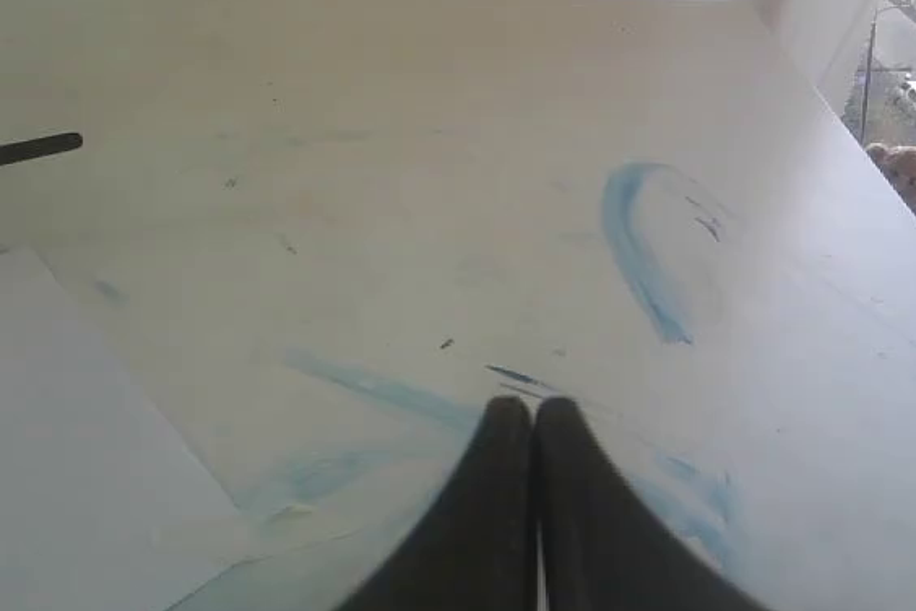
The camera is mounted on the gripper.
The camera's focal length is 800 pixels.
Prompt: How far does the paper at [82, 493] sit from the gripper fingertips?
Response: It's 22.1cm.

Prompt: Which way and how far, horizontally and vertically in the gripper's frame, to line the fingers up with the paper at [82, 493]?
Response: Move the gripper 14.8cm to the left and 10.1cm down.

